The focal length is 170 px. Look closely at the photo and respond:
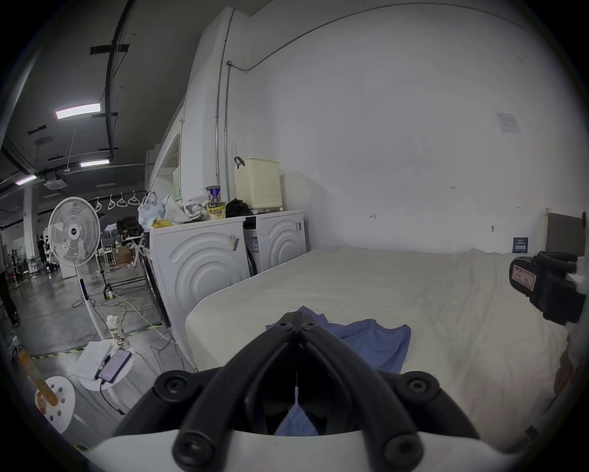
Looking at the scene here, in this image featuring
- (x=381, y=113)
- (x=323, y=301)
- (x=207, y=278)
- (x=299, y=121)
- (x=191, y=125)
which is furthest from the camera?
(x=191, y=125)

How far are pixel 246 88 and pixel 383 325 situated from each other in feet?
9.775

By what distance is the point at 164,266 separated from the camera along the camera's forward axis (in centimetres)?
66.3

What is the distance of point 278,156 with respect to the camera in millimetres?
1793

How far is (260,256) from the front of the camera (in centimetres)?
115.1

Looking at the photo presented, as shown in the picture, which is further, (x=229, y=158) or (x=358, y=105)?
(x=229, y=158)

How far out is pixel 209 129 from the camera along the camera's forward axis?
1626mm

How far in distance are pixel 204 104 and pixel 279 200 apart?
1.560 meters

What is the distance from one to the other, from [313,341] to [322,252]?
120.8cm

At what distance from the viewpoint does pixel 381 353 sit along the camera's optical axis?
318mm

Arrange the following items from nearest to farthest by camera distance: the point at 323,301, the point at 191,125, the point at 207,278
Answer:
the point at 323,301 < the point at 207,278 < the point at 191,125

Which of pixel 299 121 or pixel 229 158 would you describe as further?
pixel 229 158

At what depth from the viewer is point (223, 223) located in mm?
928

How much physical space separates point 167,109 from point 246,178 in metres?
5.035

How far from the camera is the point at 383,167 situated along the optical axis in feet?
3.827

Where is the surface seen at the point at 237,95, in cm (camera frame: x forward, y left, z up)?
(179.7, 79.0, 193.9)

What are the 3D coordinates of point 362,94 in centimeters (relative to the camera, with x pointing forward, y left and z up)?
(110.3, -57.8, 121.7)

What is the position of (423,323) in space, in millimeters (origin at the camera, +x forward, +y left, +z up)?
(376, -374, -252)

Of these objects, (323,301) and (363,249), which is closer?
(323,301)

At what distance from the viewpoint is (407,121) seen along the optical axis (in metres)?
0.957

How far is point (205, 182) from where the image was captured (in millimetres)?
1686

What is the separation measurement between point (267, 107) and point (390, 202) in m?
1.795

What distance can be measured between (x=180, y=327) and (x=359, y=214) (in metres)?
1.459
